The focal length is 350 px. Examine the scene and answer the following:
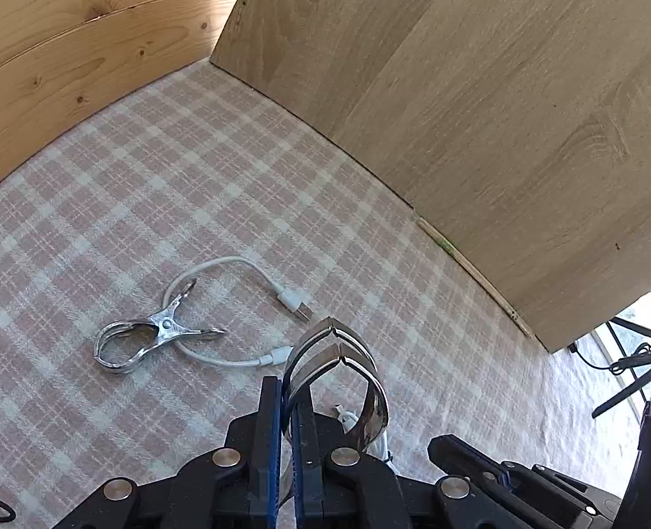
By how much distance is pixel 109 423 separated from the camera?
191mm

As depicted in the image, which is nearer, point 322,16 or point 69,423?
point 69,423

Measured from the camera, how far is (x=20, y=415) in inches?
6.30

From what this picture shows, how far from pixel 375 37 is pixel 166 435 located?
417mm

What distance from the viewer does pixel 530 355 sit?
42.8 centimetres

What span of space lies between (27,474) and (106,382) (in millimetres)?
98

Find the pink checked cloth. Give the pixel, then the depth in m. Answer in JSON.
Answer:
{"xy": [93, 221], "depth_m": 0.248}

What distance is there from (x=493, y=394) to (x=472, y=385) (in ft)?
0.132

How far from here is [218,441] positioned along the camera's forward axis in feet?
0.725

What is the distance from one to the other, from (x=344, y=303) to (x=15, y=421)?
0.975 ft

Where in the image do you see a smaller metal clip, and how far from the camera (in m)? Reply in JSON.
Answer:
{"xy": [153, 336], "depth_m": 0.233}

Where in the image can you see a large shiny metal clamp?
[339,376]

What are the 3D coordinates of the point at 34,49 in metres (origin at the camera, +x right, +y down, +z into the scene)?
(-0.238, -0.193, 0.179)

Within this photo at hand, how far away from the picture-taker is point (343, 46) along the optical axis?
1.113 ft

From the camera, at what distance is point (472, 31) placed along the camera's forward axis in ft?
0.916

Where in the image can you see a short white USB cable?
[292,298]

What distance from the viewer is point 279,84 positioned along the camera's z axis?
0.393 metres

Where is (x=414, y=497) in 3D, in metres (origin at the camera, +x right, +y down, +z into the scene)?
(0.022, 0.052, 0.066)

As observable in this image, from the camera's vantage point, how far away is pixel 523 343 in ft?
1.409

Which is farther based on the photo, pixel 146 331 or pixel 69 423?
pixel 146 331

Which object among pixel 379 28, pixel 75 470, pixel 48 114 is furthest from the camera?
pixel 379 28
